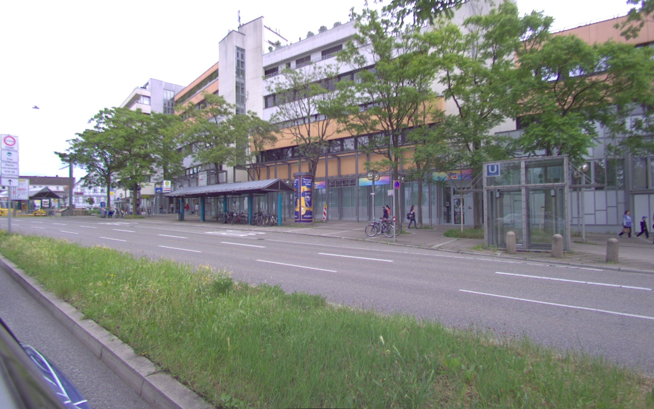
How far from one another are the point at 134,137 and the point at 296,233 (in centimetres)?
2528

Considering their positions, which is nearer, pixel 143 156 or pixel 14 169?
pixel 14 169

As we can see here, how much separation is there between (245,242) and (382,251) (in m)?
7.02

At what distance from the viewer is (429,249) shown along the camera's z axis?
1459 centimetres

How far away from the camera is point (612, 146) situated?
20624mm

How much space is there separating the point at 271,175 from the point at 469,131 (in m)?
26.2

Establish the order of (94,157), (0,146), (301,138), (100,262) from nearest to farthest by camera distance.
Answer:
(100,262)
(0,146)
(301,138)
(94,157)

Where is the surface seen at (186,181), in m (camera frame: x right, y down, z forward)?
(-22.17, -3.54, 55.71)

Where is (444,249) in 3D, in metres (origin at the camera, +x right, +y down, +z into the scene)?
(5.13, 1.88, 14.19)

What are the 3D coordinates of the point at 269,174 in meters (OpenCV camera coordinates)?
(-6.31, -3.39, 40.67)

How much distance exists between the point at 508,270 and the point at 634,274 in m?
3.37

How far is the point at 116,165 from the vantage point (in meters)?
40.9

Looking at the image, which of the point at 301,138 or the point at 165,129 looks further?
the point at 165,129

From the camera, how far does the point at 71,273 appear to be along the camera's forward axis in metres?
6.24

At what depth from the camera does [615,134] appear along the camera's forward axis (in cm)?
2010

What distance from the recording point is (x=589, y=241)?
631 inches

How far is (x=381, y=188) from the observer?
107ft

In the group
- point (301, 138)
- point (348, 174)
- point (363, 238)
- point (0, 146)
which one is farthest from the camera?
point (348, 174)

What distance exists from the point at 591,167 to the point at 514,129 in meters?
13.4

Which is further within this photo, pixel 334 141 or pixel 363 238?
pixel 334 141

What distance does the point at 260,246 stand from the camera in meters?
15.9

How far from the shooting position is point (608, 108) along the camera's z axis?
51.1ft

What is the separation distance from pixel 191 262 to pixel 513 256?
11.1 metres
